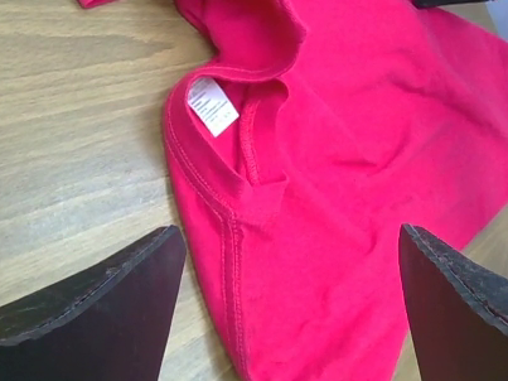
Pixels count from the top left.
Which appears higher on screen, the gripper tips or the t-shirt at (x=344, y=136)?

The t-shirt at (x=344, y=136)

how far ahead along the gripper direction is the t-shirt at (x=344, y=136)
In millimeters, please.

191 millimeters

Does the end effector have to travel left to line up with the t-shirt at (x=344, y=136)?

Nope

